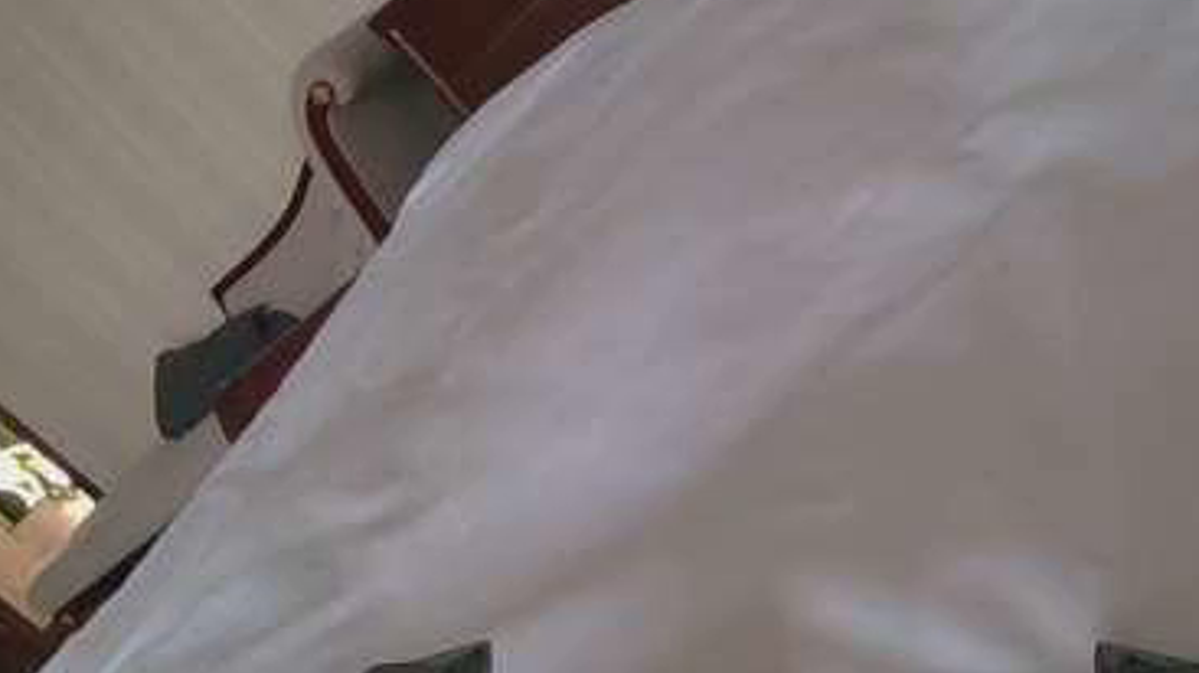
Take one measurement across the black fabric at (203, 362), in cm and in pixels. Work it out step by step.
Physical size ≈ 43.1 cm
Edges: (154, 412), (258, 308)
Size in the image = sqrt((258 - 154)^2 + (412 - 308)^2) = 147 px
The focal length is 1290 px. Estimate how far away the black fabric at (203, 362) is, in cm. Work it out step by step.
Distance from the camera = focal length * physical size / size in the image = 1290 * 43.1 / 147 = 378.2 cm
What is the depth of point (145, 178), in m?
3.769
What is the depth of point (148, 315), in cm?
398.1
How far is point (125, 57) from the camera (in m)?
3.601
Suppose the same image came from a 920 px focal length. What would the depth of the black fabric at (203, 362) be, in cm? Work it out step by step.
Distance from the camera = focal length * physical size / size in the image = 920 * 43.1 / 147 = 269.7 cm
